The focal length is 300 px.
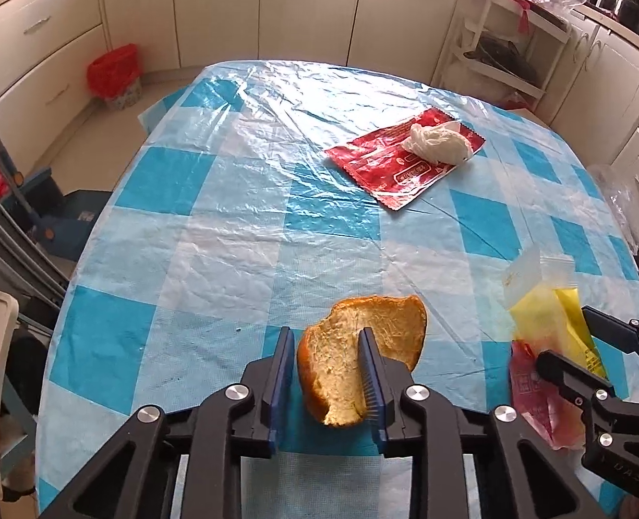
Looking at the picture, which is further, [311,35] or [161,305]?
[311,35]

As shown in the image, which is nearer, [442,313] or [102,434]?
[102,434]

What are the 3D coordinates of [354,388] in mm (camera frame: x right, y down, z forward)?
(12, 46, 98)

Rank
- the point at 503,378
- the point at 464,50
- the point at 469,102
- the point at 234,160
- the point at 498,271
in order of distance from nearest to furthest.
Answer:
the point at 503,378, the point at 498,271, the point at 234,160, the point at 469,102, the point at 464,50

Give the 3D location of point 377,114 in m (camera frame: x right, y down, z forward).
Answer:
(0.052, -0.130, 0.240)

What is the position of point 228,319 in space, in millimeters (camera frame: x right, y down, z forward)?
(-42, 28, 131)

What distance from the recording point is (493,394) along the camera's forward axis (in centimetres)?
12.2

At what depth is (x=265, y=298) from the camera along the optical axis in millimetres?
140

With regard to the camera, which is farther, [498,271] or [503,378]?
[498,271]

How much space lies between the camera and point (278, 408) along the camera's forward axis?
0.074m

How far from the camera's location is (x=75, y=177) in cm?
73.4

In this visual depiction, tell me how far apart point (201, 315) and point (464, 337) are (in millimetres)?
133

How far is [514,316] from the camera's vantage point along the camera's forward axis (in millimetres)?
144

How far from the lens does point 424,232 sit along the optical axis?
0.568ft

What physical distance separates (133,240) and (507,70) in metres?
1.164

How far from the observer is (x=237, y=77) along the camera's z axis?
24.9cm

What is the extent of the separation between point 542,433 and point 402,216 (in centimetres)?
16.0

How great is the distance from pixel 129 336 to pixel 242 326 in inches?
2.28

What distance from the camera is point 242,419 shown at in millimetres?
69

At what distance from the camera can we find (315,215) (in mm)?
170

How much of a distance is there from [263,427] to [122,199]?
0.167 meters

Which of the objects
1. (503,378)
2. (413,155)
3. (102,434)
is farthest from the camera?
(413,155)

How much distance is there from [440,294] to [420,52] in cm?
120.3
